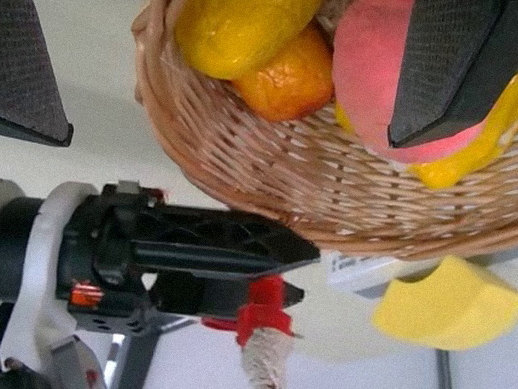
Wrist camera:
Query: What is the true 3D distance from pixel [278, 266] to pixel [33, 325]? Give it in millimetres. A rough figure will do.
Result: about 89 mm
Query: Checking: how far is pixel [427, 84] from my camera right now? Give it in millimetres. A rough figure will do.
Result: about 80 mm
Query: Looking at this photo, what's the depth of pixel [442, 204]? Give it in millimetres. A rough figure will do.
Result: about 239 mm
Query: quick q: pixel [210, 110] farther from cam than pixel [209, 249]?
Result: yes
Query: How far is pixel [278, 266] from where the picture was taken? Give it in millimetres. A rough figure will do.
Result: about 181 mm
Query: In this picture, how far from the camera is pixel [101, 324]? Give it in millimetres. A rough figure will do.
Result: about 196 mm
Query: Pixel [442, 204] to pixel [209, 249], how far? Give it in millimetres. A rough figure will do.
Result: about 128 mm
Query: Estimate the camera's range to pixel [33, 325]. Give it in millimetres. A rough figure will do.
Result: about 172 mm
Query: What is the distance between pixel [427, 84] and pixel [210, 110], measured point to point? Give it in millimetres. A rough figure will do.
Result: about 149 mm
